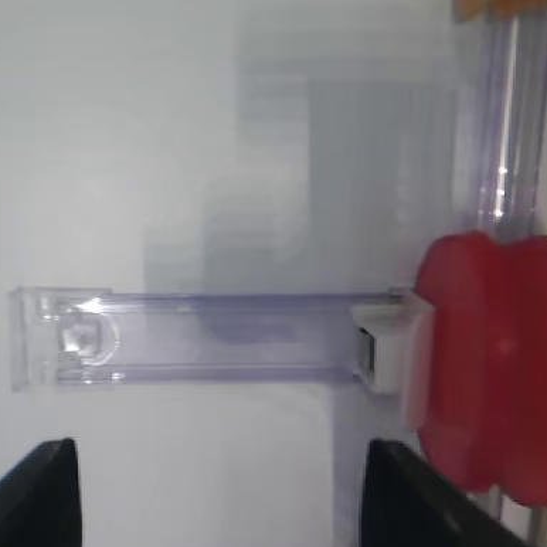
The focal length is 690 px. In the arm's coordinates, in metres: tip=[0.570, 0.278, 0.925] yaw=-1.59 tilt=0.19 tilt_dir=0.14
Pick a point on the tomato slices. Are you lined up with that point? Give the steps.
Tomato slices: at (522, 370)
Going straight down, the gripper lands at: (229, 311)
Offset right in the picture ≈ 0.079 m
Offset up in the picture ≈ -0.002 m
Picture right, in the arm's axes = (cos(yaw), sin(yaw)) = (cos(-1.59), sin(-1.59)) = (-0.019, -1.000)
Picture up, in the arm's axes = (-sin(yaw), cos(yaw)) = (1.000, -0.019)
Move = offset right · picture right + offset up · picture up = 0.079 · (-0.019, -1.000) + (-0.002) · (1.000, -0.019) = (-0.004, -0.079) m
New position = tip + move = (0.570, 0.278) + (-0.004, -0.079) = (0.566, 0.199) m
Distance to move = √((-0.004)² + (-0.079)²) = 0.079 m
Lined up (within 0.02 m)? 0.079 ≥ 0.02, so no
